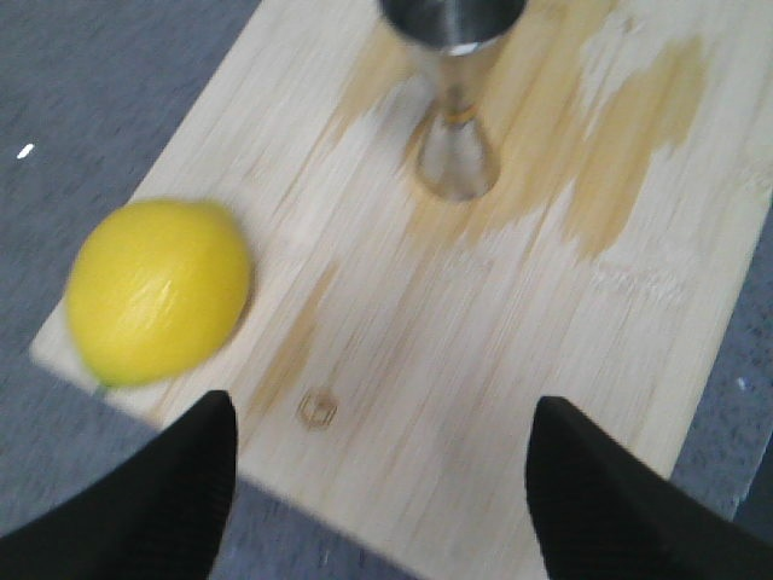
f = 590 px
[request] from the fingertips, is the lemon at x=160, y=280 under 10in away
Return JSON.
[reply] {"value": true}
